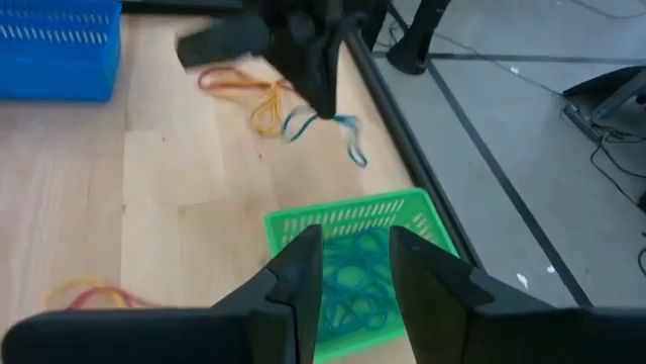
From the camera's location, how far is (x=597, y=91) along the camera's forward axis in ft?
7.27

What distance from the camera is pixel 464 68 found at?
2201 millimetres

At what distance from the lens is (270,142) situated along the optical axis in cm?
37.3

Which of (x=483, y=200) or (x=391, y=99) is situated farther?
(x=483, y=200)

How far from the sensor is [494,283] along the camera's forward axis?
6.9cm

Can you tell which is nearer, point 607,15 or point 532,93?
point 532,93

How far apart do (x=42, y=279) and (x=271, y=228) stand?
18.1 centimetres

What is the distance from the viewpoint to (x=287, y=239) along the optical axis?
0.28m

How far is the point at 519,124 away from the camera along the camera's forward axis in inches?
77.52

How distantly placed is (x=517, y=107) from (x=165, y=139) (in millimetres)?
2257

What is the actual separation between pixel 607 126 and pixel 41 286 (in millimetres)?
2820

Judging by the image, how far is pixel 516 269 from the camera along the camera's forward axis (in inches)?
54.34

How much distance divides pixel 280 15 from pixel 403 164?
0.772ft

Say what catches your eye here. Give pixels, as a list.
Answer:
- green basket (296, 228)
- band (347, 119)

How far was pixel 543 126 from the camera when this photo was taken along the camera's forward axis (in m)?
2.01

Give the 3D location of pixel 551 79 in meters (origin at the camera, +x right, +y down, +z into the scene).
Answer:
(1.648, -0.756, 2.362)

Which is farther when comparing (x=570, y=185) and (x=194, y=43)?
(x=570, y=185)

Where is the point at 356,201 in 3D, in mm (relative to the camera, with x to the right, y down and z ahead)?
(28, 16, 285)
